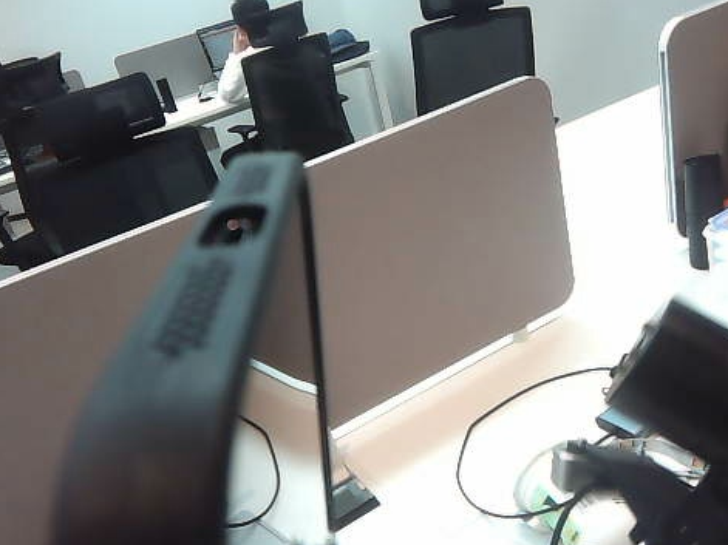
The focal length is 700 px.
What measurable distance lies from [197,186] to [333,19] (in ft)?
10.55

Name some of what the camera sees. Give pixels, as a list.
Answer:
- black phone (178, 433)

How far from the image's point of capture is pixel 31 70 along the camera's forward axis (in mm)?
2925

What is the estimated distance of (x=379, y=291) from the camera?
0.85 meters

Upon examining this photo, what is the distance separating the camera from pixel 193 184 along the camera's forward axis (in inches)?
86.19

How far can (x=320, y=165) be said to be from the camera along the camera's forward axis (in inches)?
30.57

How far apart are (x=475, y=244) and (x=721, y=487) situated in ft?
1.94

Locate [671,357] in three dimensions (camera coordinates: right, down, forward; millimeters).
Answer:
(130, 36, 299)

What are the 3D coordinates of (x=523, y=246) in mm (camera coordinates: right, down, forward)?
(212, -35, 940)

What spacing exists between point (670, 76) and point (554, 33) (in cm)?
258.6

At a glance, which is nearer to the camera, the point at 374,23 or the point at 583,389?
the point at 583,389

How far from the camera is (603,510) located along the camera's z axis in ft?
1.98

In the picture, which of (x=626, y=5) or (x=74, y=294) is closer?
(x=74, y=294)

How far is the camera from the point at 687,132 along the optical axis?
3.330 feet

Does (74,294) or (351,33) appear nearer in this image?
(74,294)

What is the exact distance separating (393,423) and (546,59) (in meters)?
2.98

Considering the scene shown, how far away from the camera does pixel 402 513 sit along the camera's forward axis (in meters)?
0.74

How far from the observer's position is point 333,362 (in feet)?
2.77
